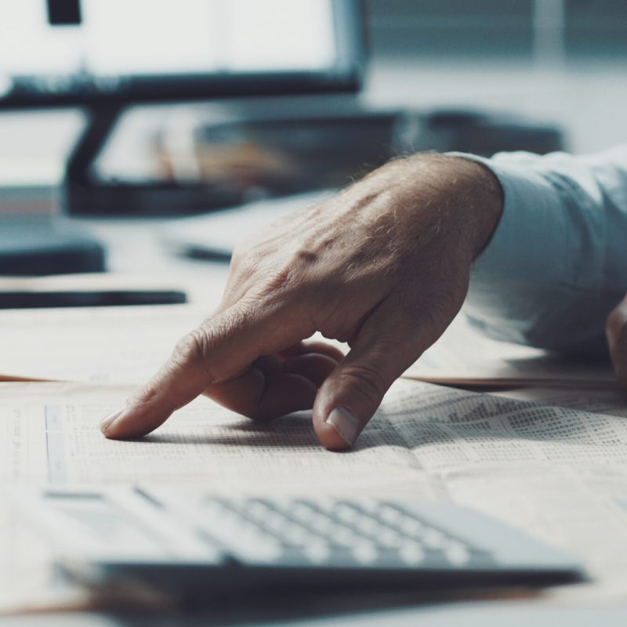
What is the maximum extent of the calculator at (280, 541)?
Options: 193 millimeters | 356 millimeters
193 millimeters

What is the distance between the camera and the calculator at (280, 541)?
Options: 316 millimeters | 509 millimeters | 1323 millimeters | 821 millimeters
509 millimeters

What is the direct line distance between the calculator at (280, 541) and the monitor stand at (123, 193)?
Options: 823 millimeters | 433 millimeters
823 millimeters

